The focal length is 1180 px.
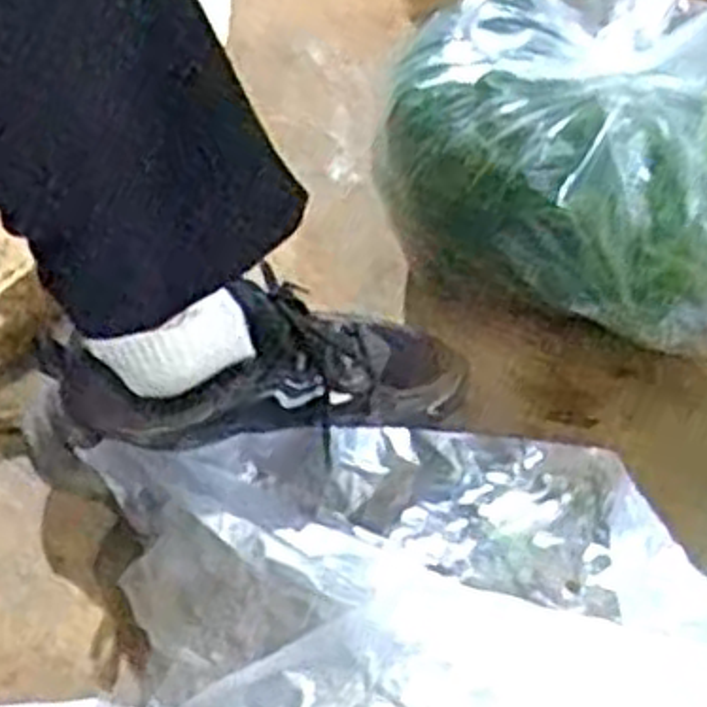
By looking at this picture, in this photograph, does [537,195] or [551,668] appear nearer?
[551,668]

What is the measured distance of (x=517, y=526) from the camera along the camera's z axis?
0.650m

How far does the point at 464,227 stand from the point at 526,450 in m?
0.132

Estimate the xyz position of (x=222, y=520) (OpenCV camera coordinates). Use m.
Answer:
(-0.067, 0.085, 0.603)

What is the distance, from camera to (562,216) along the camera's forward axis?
25.23 inches

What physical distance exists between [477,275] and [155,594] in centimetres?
26.0

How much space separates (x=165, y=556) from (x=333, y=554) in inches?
3.63

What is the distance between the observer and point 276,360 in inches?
24.82

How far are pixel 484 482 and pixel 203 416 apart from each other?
0.162 meters

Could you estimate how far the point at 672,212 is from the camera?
658 millimetres

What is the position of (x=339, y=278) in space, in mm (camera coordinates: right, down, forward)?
(-9, -51, 823)

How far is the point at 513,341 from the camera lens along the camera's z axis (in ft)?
2.396

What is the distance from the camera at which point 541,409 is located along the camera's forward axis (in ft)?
2.472

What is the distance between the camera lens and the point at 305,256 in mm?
840

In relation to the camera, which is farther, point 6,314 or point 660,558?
point 6,314

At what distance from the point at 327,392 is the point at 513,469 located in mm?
115

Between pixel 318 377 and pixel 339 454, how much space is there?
0.057 m

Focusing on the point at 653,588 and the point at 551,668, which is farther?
the point at 653,588

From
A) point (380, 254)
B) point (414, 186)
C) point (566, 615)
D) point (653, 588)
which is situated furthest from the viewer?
point (380, 254)

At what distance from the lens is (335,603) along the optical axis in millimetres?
590

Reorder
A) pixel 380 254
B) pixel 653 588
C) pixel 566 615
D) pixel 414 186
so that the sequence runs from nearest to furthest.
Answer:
pixel 566 615 → pixel 653 588 → pixel 414 186 → pixel 380 254

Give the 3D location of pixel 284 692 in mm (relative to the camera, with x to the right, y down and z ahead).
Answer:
(-33, 164, 566)

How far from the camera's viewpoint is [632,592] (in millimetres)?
612
